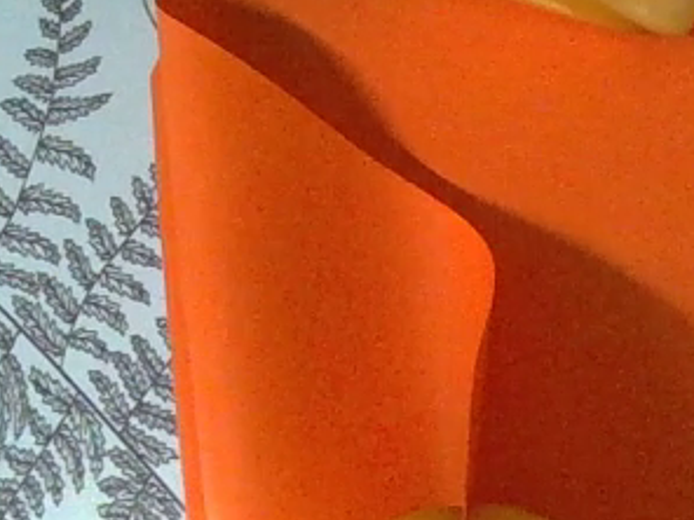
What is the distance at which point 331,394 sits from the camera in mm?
105

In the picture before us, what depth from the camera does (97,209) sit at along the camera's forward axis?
0.418 ft

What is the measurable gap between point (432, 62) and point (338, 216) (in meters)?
0.02

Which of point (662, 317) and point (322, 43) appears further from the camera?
point (322, 43)

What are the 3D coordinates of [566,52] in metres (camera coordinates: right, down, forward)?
(0.025, -0.024, 0.102)

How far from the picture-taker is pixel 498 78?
105mm

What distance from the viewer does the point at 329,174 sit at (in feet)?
0.36

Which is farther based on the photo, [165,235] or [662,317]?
[165,235]

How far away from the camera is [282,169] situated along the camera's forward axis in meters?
0.11

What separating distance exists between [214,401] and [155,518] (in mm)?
17

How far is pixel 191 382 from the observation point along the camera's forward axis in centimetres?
11.4

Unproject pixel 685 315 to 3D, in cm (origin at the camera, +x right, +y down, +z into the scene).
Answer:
(3.5, 0.6, 9.2)

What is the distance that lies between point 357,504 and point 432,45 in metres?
0.05

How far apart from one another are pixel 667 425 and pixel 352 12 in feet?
0.20

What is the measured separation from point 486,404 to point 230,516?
0.03m

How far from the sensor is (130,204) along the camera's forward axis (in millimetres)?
126

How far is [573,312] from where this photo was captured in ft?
0.32

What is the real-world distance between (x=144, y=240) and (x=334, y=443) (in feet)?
0.13

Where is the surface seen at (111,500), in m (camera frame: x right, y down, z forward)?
(-0.028, 0.029, 0.117)

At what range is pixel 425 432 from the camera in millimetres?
100

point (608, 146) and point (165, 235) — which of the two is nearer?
point (608, 146)
